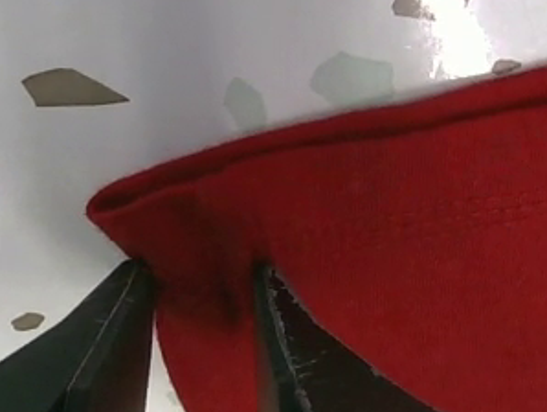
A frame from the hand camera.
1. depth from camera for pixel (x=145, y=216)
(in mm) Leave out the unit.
142
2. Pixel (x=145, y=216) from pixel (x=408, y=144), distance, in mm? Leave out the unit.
53
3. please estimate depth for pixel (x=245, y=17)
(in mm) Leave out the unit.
122
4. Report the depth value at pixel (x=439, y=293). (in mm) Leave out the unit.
156
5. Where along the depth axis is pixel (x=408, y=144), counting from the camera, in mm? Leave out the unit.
137
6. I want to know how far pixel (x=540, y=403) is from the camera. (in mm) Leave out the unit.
176
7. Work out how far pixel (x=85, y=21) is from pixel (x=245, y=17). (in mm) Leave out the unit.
28
